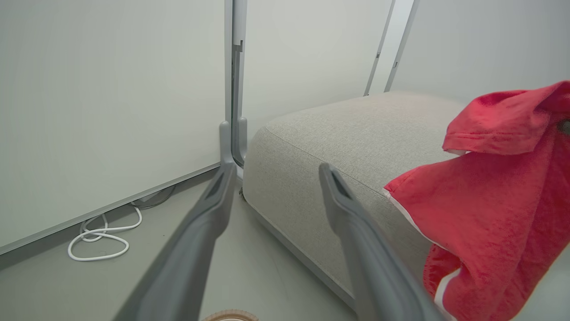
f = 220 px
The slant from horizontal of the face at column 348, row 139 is 9 degrees.
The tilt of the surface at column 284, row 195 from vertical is 4 degrees.
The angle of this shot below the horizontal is 32 degrees.
